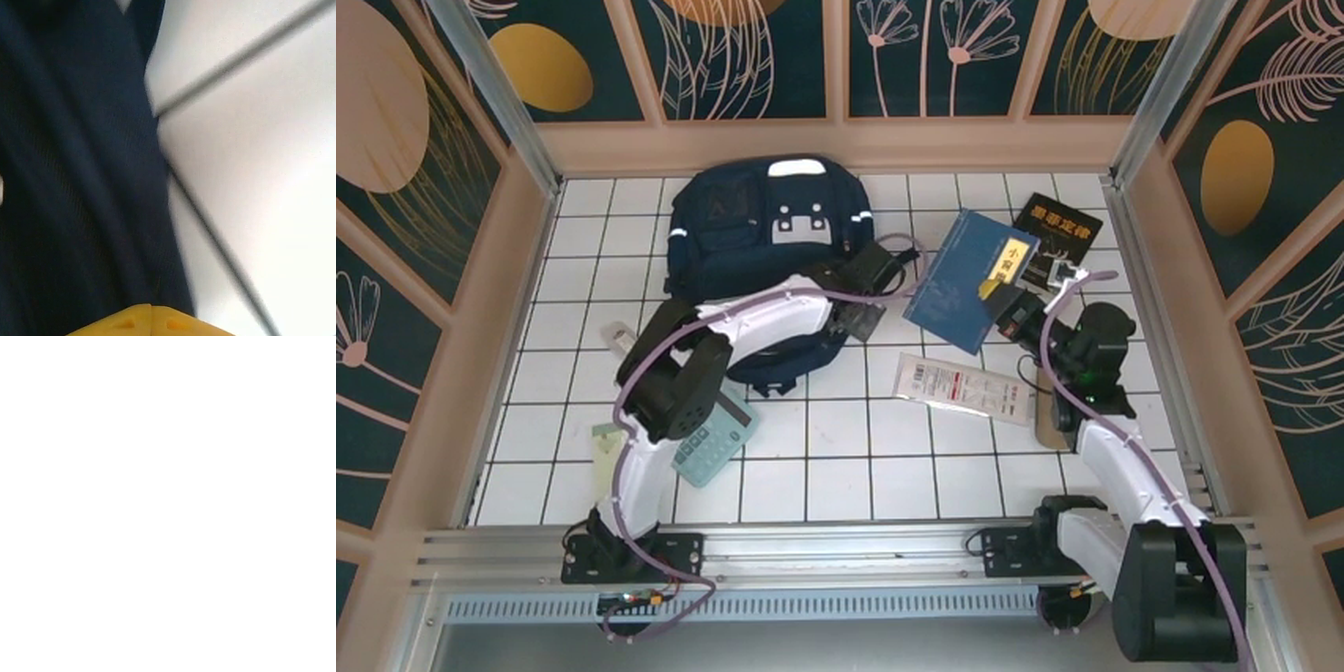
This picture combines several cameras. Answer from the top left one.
Prompt: Tell me the sideways offset of the dark fabric at (40, 154) relative to the end effector. Tell me briefly.
Response: 3.3 cm to the left, roughly.

Prompt: Which one, up or down in the camera frame, makes the tool point straight at the dark fabric at (40, 154)? Answer in a sentence.
Response: It has to go up to point at the dark fabric at (40, 154).

Prompt: How far must I push the gripper forward so the fingertips line up with the dark fabric at (40, 154)? Tell me briefly.
Response: Approximately 3.1 cm.

